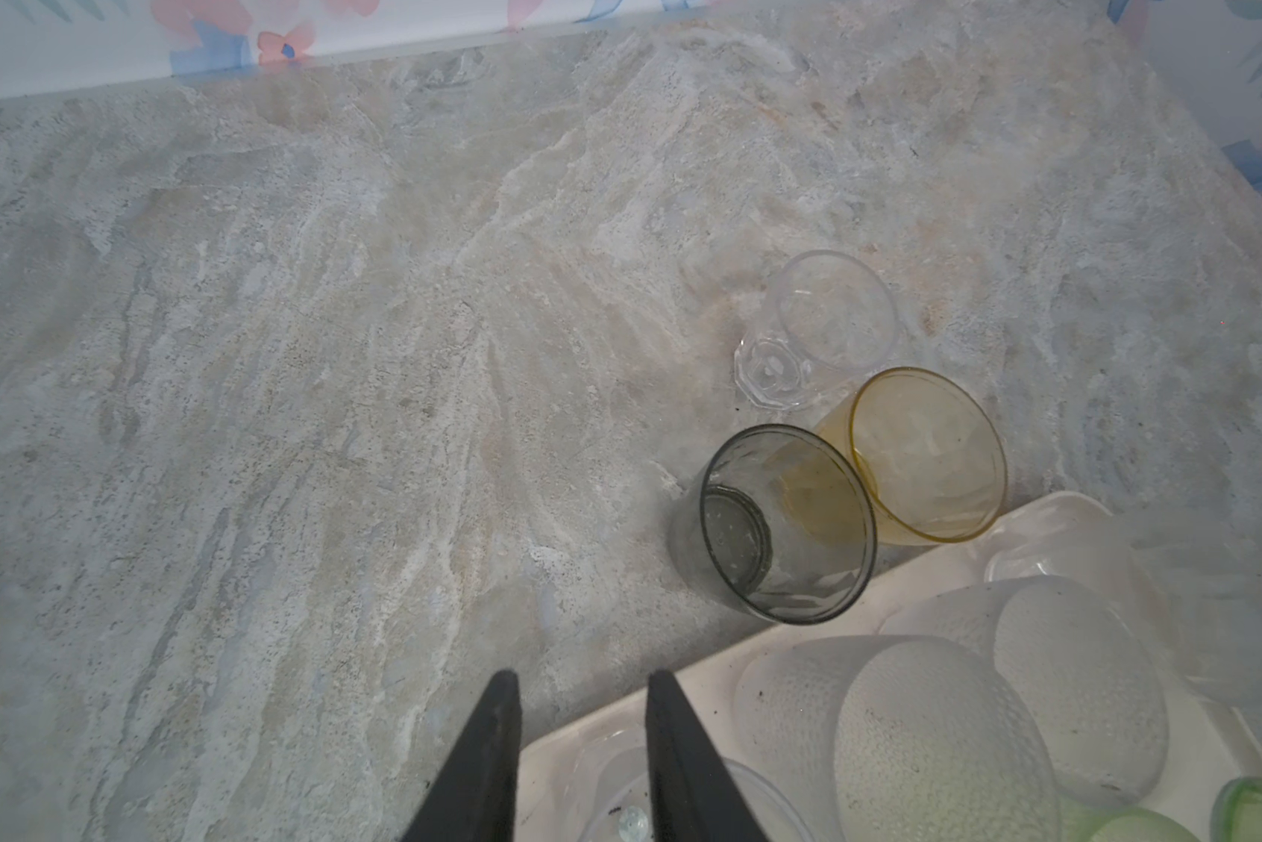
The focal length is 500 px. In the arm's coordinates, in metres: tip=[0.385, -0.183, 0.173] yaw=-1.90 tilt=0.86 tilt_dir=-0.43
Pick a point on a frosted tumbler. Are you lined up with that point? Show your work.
Frosted tumbler: at (1040, 625)
Going straight down, the gripper lands at: (546, 654)
Error right in the picture: about 0.189 m
Error up in the picture: about 0.011 m
Picture right, in the arm's axes = (cos(yaw), sin(yaw)) = (cos(-1.90), sin(-1.90)) = (-0.323, -0.946)
Picture up, in the arm's axes = (-sin(yaw), cos(yaw)) = (0.946, -0.323)
Move = error right * picture right + error up * picture up = 0.189 * (-0.323, -0.946) + 0.011 * (0.946, -0.323) = (-0.051, -0.182) m
Target = tip + move = (0.385, -0.183) + (-0.051, -0.182) = (0.334, -0.365) m
Length of the move = sqrt((-0.051)^2 + (-0.182)^2) = 0.189 m
Lined up (within 0.02 m)? 0.189 >= 0.02, so no
